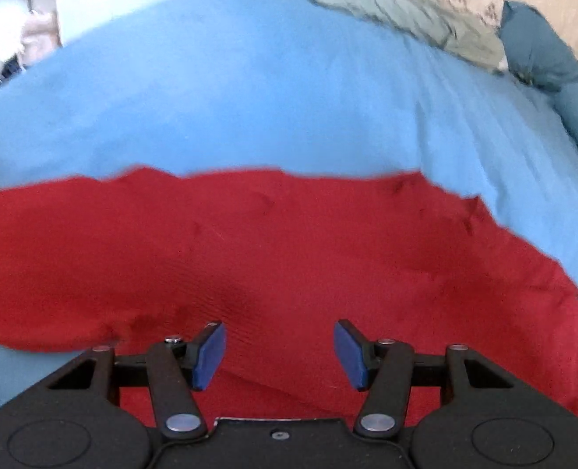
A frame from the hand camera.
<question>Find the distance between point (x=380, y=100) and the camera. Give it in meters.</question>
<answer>0.423 metres</answer>
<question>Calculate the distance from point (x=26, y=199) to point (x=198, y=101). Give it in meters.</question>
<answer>0.203 metres</answer>
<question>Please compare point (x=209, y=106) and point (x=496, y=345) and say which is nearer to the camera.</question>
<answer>point (x=496, y=345)</answer>
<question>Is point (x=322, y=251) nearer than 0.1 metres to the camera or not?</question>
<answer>no</answer>
